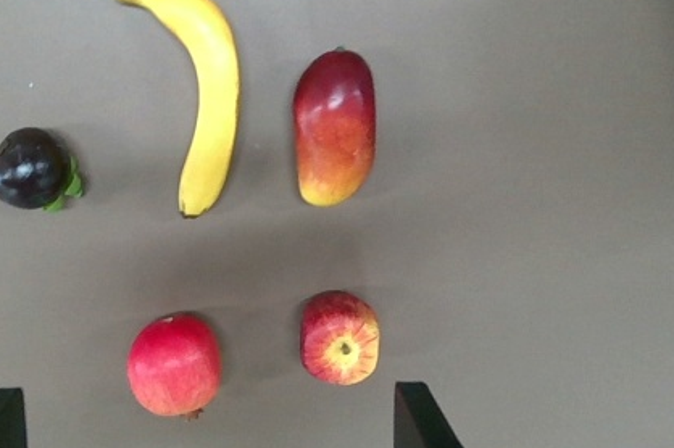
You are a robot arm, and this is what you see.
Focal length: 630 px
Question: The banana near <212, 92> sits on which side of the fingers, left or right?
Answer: left

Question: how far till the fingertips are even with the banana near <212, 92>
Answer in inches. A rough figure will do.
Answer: 13

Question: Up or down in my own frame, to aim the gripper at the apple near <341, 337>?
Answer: down

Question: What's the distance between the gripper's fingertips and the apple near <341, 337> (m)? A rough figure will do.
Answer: 0.34

